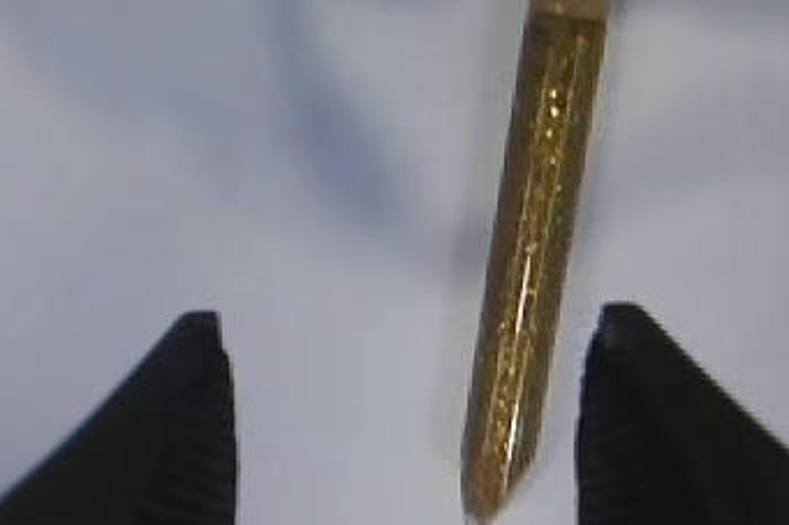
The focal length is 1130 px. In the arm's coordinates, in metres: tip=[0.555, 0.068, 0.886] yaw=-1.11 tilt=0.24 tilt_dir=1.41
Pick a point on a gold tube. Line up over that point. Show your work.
Gold tube: pixel (556, 63)
Going straight down, the gripper lands at: (488, 100)
Offset right in the picture ≈ 0.012 m
Offset up in the picture ≈ 0.011 m
Picture right, in the arm's axes = (cos(yaw), sin(yaw)) = (cos(-1.11), sin(-1.11)) = (0.445, -0.896)
Picture up, in the arm's axes = (-sin(yaw), cos(yaw)) = (0.896, 0.445)
Move = offset right × picture right + offset up × picture up = 0.012 × (0.445, -0.896) + 0.011 × (0.896, 0.445) = (0.015, -0.006) m
Target = tip + move = (0.555, 0.068) + (0.015, -0.006) = (0.570, 0.062) m
Distance to move = √(0.015² + (-0.006)²) = 0.016 m
Lined up before the move (within 0.02 m)? 0.016 < 0.02, so yes
